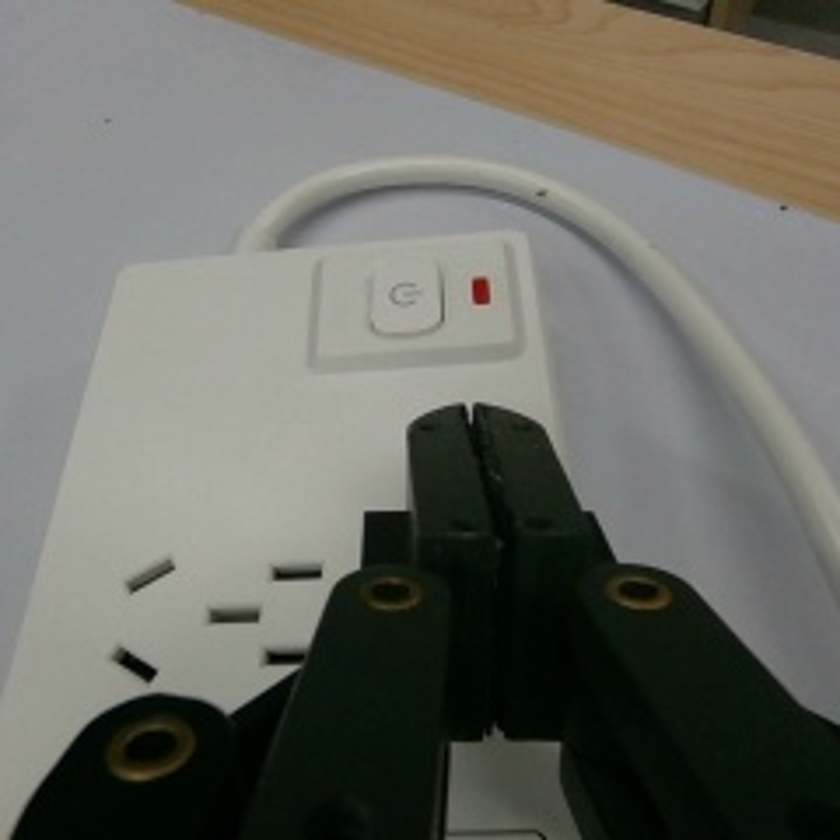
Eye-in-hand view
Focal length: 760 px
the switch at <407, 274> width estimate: 1.3 cm.
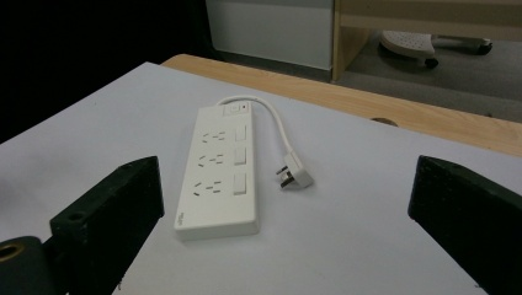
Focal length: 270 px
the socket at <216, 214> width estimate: 8.7 cm.
